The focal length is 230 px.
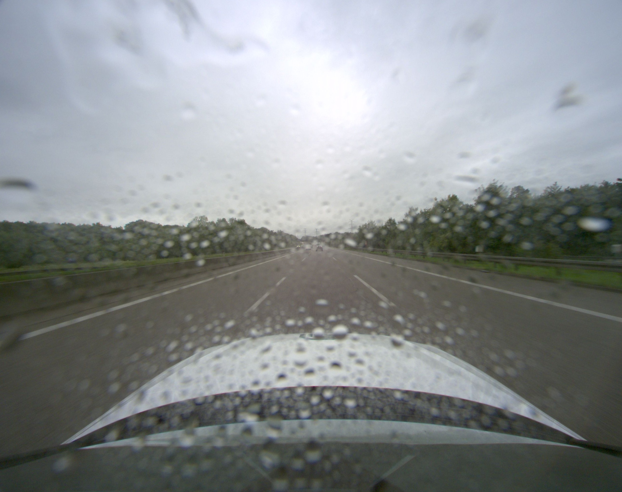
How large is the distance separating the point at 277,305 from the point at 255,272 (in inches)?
332

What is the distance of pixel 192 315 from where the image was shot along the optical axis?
545cm

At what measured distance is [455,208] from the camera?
26.5 meters

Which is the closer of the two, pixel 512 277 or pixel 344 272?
pixel 512 277

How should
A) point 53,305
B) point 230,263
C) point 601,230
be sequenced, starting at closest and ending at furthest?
1. point 53,305
2. point 230,263
3. point 601,230

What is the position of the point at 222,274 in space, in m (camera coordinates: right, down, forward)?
(-5.21, 1.66, 13.12)

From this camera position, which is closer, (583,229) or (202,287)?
(202,287)

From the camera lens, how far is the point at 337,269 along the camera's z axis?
48.6 feet

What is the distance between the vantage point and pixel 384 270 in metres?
13.6

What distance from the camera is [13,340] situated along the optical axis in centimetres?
398

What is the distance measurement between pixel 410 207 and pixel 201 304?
44352mm

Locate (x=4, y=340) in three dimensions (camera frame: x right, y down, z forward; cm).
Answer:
(-541, 164, 405)

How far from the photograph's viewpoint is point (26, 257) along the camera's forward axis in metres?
38.8

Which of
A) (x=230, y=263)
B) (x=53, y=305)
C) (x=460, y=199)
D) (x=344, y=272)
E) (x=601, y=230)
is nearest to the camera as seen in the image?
(x=53, y=305)

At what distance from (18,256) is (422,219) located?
219 feet

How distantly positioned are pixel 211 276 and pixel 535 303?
12714 millimetres

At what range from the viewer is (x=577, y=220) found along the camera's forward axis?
41.6 metres

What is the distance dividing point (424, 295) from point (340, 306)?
277 cm

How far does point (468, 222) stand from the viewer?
2173 centimetres

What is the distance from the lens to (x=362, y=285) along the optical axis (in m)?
8.89

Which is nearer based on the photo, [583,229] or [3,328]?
[3,328]

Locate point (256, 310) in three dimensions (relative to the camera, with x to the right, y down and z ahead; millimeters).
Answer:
(-1420, 1575, 5642)

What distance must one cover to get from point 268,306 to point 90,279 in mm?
6509
